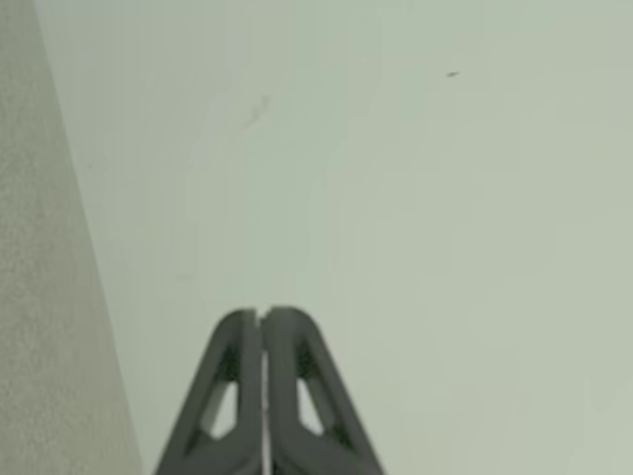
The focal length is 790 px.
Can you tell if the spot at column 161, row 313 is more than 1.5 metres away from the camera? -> No.
